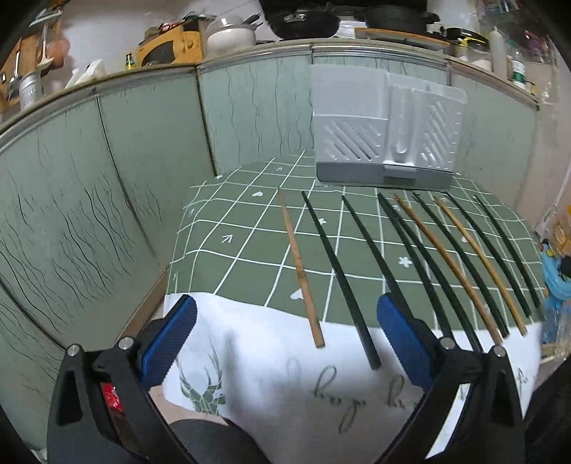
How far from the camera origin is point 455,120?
0.21 m

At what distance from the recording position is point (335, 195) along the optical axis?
0.30 metres

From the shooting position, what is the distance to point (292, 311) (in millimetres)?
169

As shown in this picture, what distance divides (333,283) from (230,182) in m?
0.24

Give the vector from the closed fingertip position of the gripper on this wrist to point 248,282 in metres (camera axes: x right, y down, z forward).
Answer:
(-0.033, 0.006, 0.065)

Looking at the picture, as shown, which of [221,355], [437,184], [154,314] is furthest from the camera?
[154,314]

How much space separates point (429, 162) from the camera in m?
0.27

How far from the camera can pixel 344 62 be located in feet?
1.64

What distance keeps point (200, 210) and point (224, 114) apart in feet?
2.02

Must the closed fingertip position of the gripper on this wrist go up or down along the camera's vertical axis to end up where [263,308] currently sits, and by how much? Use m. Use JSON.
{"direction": "down", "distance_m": 0.023}

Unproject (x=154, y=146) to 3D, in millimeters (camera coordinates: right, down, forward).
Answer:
(-417, -291, 566)

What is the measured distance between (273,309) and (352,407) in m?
0.10

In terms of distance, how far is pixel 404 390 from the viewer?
10.6 centimetres

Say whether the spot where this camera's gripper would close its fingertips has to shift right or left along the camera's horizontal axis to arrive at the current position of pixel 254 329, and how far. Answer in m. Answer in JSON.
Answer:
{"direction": "left", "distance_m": 0.023}

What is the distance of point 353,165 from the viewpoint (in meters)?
0.29

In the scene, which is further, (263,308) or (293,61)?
(293,61)

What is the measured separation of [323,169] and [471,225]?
0.24 meters

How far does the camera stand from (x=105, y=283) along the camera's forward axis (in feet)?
1.49

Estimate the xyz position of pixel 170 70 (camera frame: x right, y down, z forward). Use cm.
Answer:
(-39.3, -57.2, 51.1)

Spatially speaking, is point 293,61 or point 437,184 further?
point 293,61

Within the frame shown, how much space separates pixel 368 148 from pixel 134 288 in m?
0.72

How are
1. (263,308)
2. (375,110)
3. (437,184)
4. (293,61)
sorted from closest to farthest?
(263,308), (375,110), (437,184), (293,61)

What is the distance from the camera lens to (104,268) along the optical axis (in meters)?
0.45

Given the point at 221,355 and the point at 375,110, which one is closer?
the point at 221,355

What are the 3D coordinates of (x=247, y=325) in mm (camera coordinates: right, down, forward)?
(-29, 69, 159)

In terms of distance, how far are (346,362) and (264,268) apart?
0.11 metres

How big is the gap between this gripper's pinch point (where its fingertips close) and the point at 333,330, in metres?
0.06
